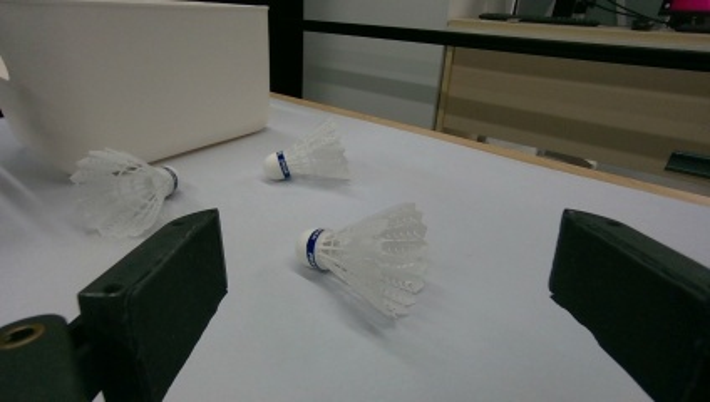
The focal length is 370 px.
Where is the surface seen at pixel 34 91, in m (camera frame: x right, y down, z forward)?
(-0.252, -0.086, 0.285)

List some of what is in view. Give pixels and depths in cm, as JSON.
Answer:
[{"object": "white bin", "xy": [134, 76], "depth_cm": 32.4}]

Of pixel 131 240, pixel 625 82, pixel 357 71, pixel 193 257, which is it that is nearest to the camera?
pixel 193 257

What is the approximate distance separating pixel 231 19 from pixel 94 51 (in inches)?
5.40

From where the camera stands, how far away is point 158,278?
6.6 centimetres

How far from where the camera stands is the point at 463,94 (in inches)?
57.90

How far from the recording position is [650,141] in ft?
3.826

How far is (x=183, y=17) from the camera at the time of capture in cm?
33.8

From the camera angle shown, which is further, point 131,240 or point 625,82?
point 625,82

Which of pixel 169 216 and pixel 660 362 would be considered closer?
pixel 660 362

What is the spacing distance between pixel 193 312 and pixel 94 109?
12.40 inches

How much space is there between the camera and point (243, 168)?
1.232 ft

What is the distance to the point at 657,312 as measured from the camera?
2.60 inches

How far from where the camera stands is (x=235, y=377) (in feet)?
0.546

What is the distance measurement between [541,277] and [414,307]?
0.094 metres

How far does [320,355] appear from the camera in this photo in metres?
0.179

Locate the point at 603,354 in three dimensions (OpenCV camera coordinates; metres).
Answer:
(0.129, 0.079, 0.186)

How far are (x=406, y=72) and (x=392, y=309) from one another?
58.40 inches
